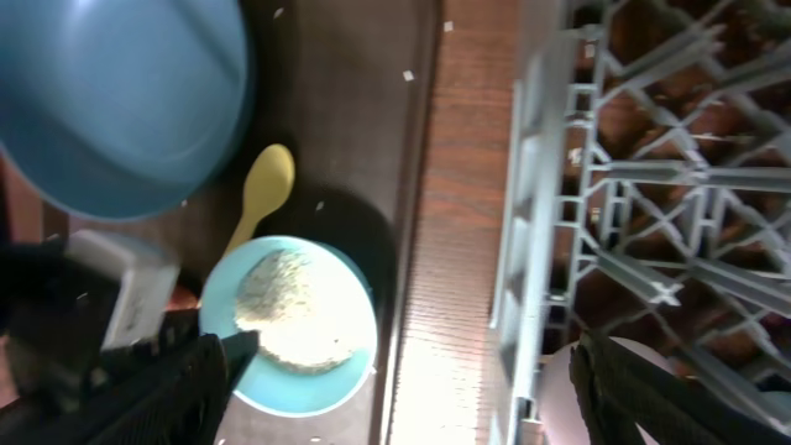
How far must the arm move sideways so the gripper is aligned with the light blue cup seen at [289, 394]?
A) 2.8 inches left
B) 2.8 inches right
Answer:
A
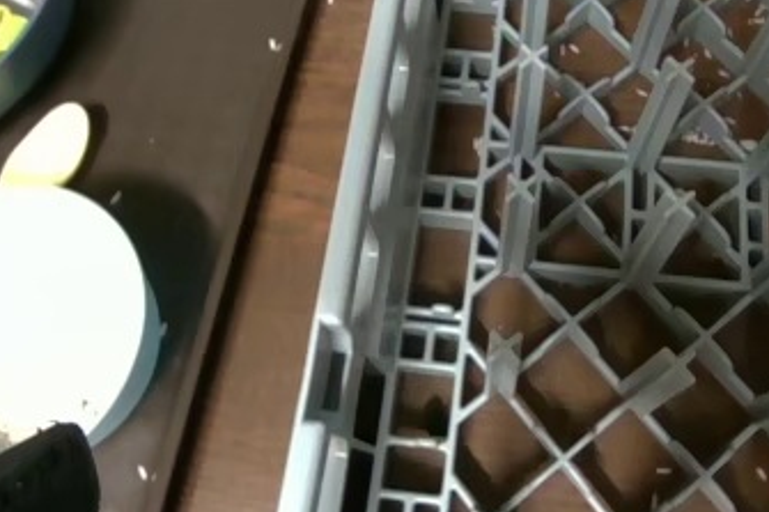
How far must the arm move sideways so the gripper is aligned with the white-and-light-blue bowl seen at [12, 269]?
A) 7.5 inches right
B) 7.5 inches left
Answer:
B
